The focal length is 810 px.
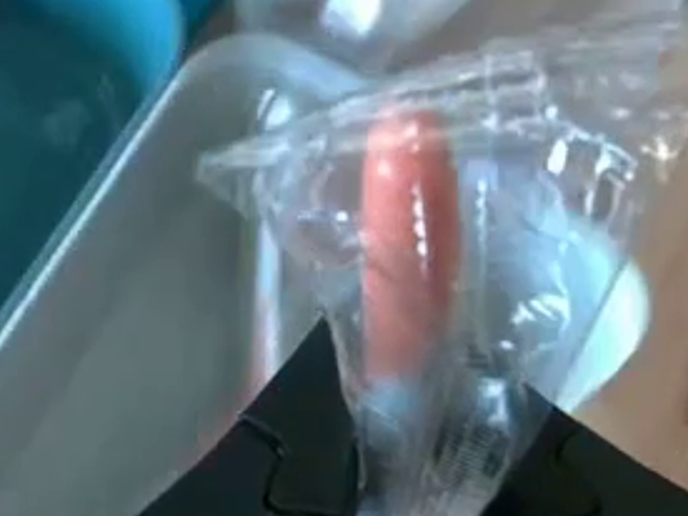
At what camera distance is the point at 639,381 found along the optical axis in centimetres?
29.8

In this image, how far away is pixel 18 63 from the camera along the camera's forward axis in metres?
0.266

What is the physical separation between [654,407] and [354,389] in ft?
0.800

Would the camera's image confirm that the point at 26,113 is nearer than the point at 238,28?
No

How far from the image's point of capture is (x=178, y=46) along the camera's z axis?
0.682ft

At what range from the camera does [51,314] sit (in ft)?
0.654

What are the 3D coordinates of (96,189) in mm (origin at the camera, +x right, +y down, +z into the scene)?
(-59, -16, 189)

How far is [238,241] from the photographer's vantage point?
10.78 inches

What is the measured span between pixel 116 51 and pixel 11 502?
142 mm

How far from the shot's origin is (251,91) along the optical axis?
0.211 m

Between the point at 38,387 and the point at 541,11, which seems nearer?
the point at 38,387

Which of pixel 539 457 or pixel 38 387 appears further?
pixel 38 387

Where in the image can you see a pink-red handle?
[409,234]

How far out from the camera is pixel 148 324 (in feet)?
0.861

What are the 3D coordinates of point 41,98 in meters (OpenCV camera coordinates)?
(-0.102, -0.054, 0.266)

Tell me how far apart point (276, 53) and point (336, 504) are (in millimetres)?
168

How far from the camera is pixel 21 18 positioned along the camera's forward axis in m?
0.262
